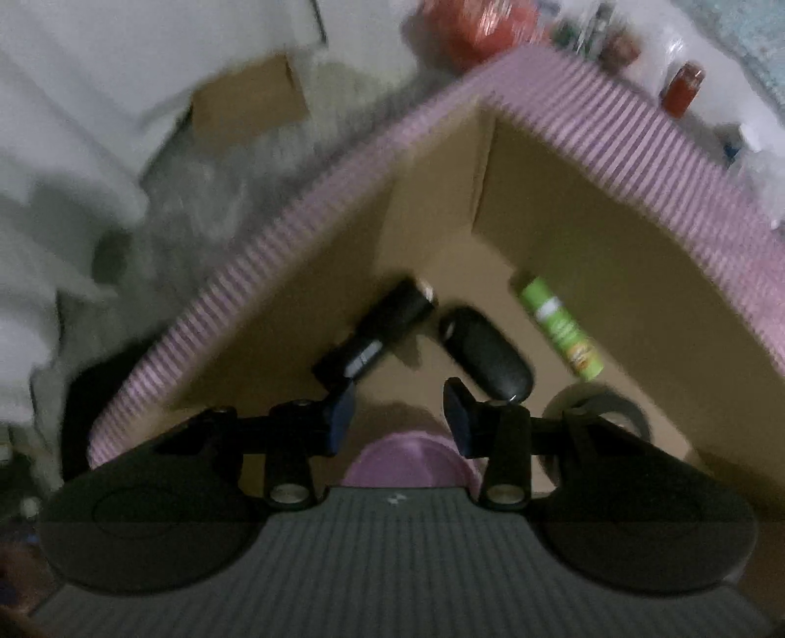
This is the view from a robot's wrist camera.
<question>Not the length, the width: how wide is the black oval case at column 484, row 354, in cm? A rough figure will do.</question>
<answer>3 centimetres</answer>
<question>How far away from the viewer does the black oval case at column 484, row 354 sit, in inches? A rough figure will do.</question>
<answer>8 inches</answer>
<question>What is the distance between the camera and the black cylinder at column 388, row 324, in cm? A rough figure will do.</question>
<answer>21 centimetres</answer>
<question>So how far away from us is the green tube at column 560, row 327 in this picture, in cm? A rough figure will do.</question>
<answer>21 centimetres</answer>
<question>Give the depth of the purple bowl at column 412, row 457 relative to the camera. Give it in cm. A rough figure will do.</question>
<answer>20 centimetres</answer>
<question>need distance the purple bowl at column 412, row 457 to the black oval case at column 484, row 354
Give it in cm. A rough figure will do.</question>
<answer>7 centimetres</answer>
